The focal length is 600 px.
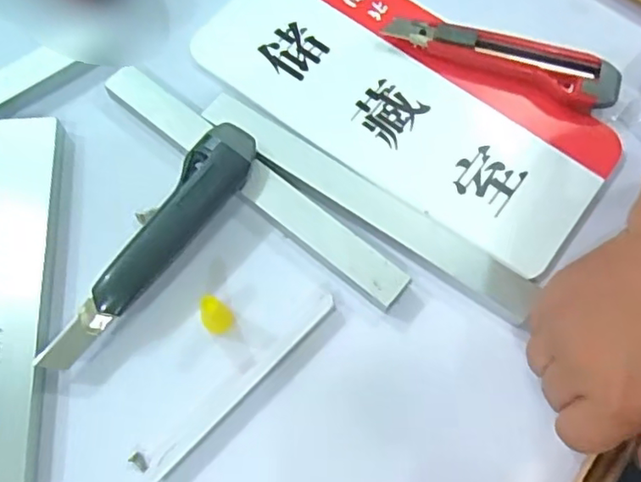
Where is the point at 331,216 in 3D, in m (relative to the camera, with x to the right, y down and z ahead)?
(0.007, -0.015, 0.381)

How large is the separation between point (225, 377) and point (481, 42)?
0.952 ft

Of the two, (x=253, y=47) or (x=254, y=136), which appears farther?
(x=253, y=47)

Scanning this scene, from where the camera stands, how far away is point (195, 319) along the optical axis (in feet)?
1.216

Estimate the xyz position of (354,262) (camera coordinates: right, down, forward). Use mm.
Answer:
(21, 13, 370)

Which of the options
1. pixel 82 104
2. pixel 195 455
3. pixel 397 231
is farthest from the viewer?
pixel 82 104

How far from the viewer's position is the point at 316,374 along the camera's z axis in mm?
359

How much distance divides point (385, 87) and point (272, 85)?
0.266 feet

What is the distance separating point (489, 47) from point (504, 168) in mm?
91

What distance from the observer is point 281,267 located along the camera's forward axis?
38.4cm

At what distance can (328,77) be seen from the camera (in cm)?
42.9

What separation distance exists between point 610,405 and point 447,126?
0.708 ft

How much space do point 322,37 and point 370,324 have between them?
217 mm

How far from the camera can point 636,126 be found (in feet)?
1.389

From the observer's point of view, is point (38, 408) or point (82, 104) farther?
point (82, 104)

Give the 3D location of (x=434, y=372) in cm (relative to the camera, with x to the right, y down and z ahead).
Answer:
(6.9, 8.0, 36.0)

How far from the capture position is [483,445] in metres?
0.345

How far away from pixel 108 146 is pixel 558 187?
12.28 inches

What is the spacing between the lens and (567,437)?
312 millimetres

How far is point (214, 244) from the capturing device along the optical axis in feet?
1.264

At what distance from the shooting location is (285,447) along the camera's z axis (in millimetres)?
345

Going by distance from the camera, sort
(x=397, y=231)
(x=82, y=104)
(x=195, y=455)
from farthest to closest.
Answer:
(x=82, y=104) > (x=397, y=231) > (x=195, y=455)

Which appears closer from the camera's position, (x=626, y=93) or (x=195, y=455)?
(x=195, y=455)
